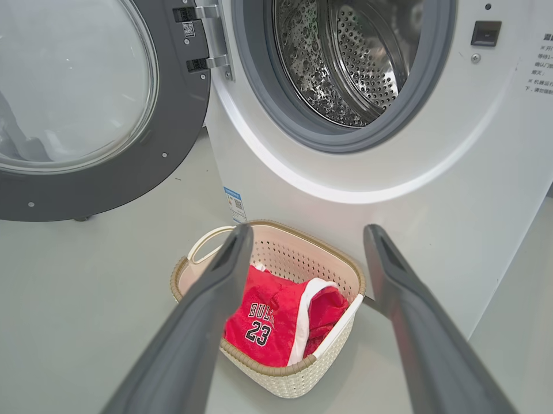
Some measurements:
> what is distance of the spot at pixel (362,33) to the camera
No need to be exact.
0.65 metres.
> What's the depth to the spot at pixel (391,42)? No need to be exact.
0.63 metres.
> Looking at this photo, is the spot at pixel (317,219) farther from the camera than the spot at pixel (484,178)? True or false?
True.
> How much distance separates the camera from the spot at pixel (487,144)? No need to be exact.
0.26 metres.
> So how far away from us is the spot at pixel (458,64) in this picture? No need to be exact.
0.27 metres.
> So how far away from us is the spot at pixel (47,33) in this picture? No need to be exact.
0.35 metres.
